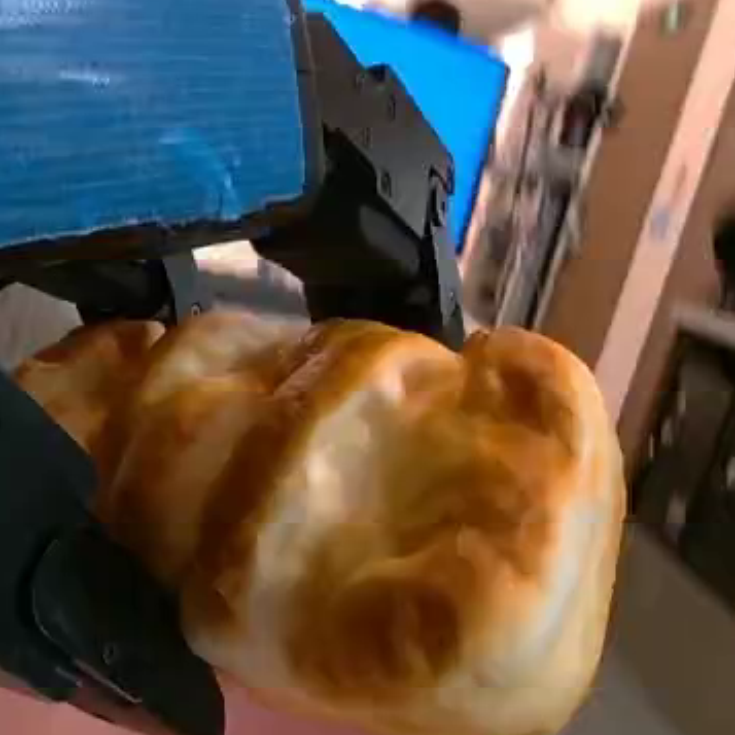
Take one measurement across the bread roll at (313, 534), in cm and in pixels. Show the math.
Real span ~ 4.8 cm
Edge pixels: (302, 708), (327, 322)
Span in pixels = sqrt((327 - 302)**2 + (708 - 322)**2) = 387 px
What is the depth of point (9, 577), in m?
0.078
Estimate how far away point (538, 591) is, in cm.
8.1
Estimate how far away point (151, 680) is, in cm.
8.9
